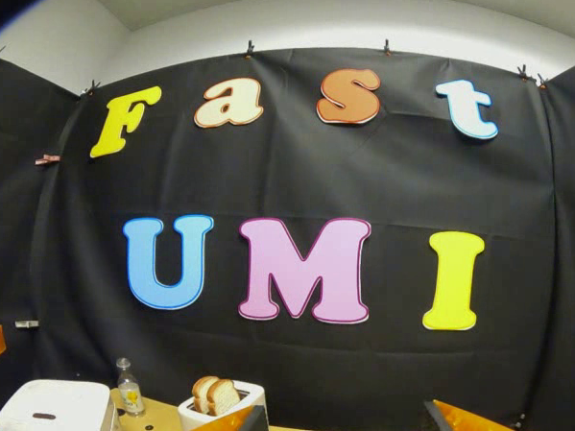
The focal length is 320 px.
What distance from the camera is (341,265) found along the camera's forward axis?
784 millimetres

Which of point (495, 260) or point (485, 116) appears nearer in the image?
point (495, 260)

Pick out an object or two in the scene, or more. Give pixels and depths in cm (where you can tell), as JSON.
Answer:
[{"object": "toaster", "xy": [252, 396], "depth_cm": 54.3}, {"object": "white rice cooker", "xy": [53, 422]}, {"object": "small bottle", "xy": [130, 389], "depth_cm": 62.3}]

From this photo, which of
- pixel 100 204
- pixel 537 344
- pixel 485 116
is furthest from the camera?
pixel 100 204

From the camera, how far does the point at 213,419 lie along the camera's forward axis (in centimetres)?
43.9

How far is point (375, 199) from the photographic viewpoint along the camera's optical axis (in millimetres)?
811

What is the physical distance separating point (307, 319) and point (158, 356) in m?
0.52

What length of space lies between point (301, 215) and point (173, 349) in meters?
0.61

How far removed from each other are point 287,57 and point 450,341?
1.18 meters

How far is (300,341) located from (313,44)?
1.19 meters

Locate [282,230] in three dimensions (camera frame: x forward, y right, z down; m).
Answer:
(0.834, -0.013, 0.047)

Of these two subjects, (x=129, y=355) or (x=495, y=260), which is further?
(x=129, y=355)

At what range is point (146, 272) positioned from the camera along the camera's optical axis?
891 millimetres

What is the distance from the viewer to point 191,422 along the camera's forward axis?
17.34 inches

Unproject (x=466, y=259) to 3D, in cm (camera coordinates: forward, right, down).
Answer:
(72.8, 48.6, 12.2)

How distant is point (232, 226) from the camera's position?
0.87 metres

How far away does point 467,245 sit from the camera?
0.74 meters

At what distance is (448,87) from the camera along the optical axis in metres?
0.87
